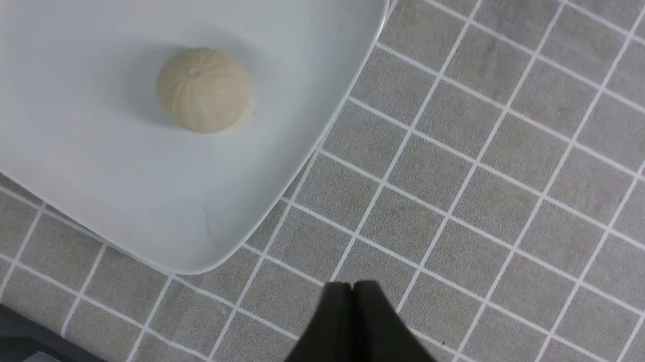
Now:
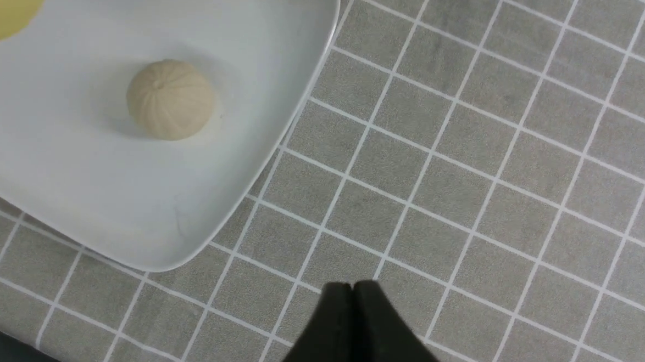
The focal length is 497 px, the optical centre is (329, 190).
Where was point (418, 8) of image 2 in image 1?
[472, 6]
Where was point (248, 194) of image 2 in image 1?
[281, 198]
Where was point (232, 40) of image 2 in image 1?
[272, 31]
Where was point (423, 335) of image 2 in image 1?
[455, 349]
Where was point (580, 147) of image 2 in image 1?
[635, 167]
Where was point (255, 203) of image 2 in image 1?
[287, 205]
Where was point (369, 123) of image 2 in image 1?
[411, 128]
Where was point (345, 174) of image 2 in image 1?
[382, 180]
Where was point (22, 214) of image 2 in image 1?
[44, 203]
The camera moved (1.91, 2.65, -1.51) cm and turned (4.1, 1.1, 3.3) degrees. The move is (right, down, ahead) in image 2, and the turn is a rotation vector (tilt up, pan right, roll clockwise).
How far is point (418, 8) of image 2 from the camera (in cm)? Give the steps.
Match in image 1: (472, 6)
Lens distortion: small
Corrected for the turn = (472, 6) rotated by (-4.1, -1.1, -3.3) degrees = (449, 39)
Shift in x = 449 − 418 = 31 px
Pixels from centre = 449 − 329 = 120 px
Depth = (focal length × move right − pixels from centre × move ahead) ÷ shift = (497 × 1.91 − 120 × (-1.51)) ÷ 31 = (949.27 − (-181.2)) ÷ 31 = 1130.47 ÷ 31 = 36.5 cm
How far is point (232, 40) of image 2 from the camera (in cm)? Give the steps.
Match in image 1: (272, 31)
Lens distortion: small
Corrected for the turn = (272, 31) rotated by (-4.1, -1.1, -3.3) degrees = (256, 73)
Shift in y = 73 − 40 = 33 px
Pixels from centre = 73 − 190 = -117 px
Depth = (focal length × move down − pixels from centre × move ahead) ÷ shift = (497 × 2.65 − (-117) × (-1.51)) ÷ 33 = (1317.05 − 176.67) ÷ 33 = 1140.38 ÷ 33 = 34.6 cm
